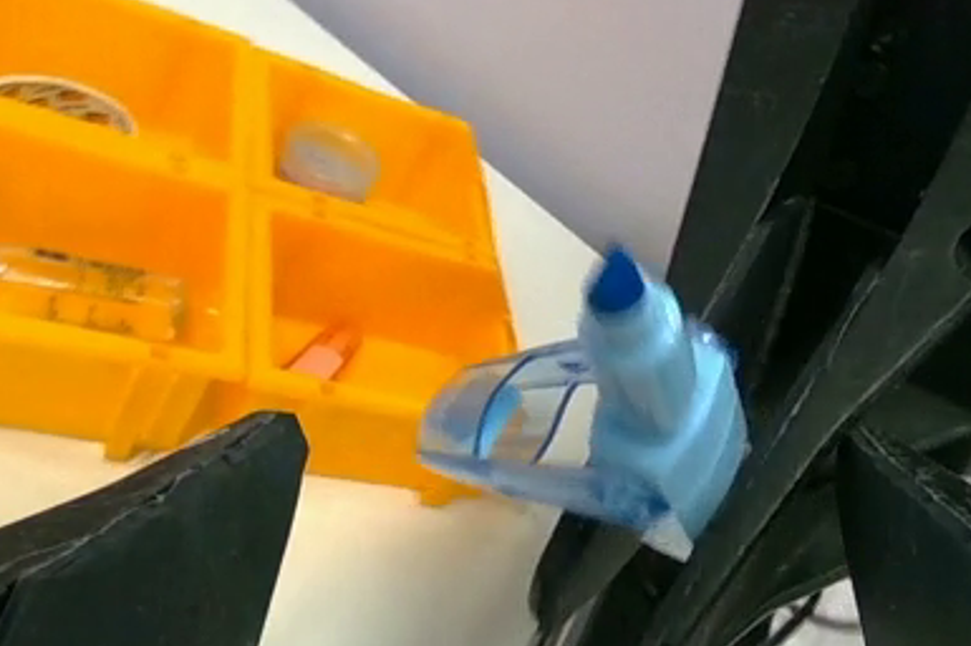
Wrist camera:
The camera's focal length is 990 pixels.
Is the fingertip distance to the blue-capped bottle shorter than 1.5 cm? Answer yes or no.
no
